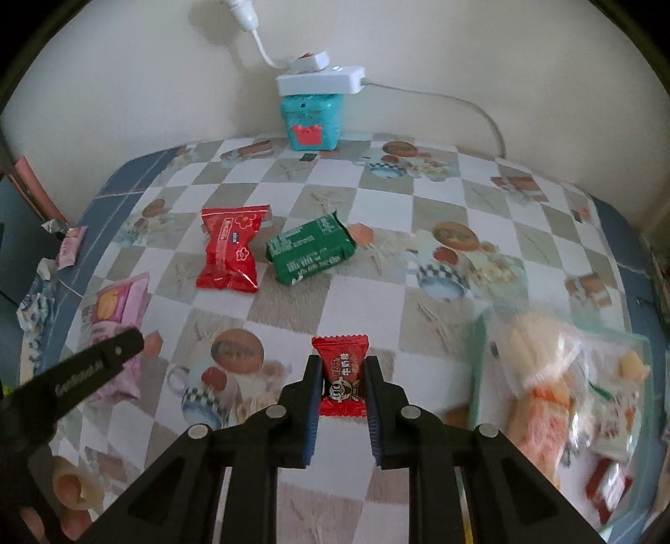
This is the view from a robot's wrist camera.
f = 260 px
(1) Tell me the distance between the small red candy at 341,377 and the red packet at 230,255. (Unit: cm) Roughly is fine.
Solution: 15
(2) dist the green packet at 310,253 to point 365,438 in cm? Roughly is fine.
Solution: 16
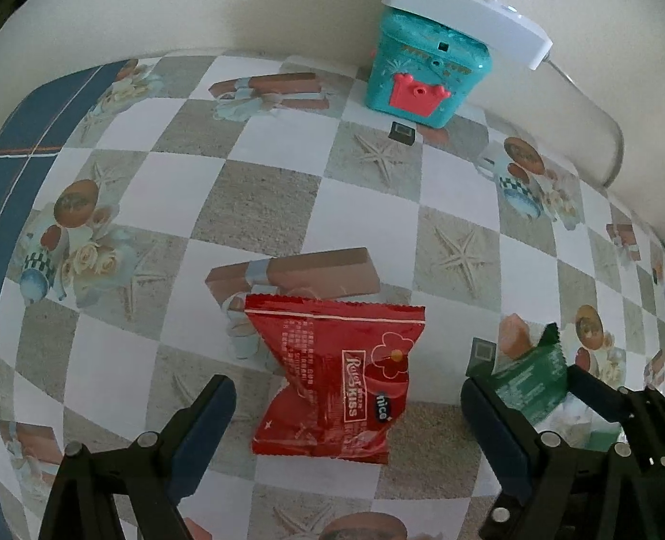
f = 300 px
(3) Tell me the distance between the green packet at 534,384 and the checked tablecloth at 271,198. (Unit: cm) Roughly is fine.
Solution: 19
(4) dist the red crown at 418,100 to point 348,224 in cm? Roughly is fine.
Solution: 12
